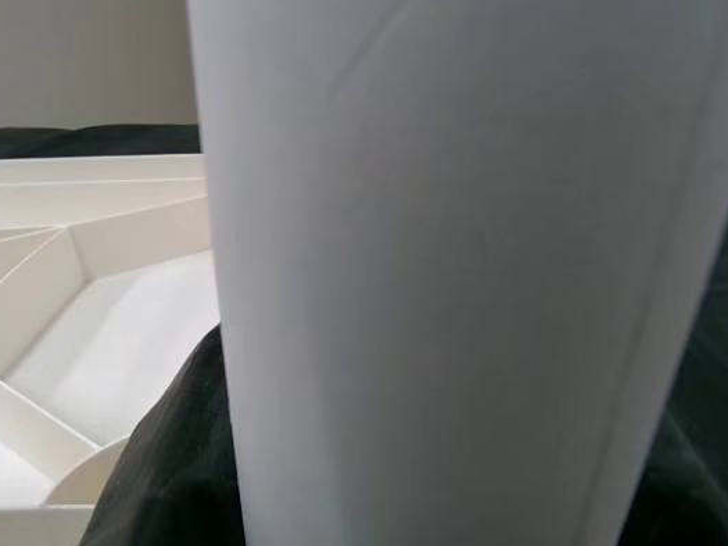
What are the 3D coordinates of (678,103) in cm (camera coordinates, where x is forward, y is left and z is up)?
(4.8, -2.7, 1.4)

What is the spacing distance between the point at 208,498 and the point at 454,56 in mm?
48

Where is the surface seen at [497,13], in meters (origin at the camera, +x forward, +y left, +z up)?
(0.044, -0.010, 0.020)

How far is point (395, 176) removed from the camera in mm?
49

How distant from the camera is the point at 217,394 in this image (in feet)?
0.221

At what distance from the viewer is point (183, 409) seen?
0.214 feet

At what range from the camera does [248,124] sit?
0.175ft

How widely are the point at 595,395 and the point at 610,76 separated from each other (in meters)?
0.031

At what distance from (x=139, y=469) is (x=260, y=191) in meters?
0.033

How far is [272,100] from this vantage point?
0.051 m

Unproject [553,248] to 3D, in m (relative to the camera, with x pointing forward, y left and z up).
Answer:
(0.051, -0.017, 0.002)

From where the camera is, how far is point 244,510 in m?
0.061

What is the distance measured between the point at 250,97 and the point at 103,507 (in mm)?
46

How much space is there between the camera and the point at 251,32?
0.163 feet

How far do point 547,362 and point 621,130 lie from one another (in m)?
0.022

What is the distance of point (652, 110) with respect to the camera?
4.7cm

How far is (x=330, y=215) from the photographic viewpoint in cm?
5.2
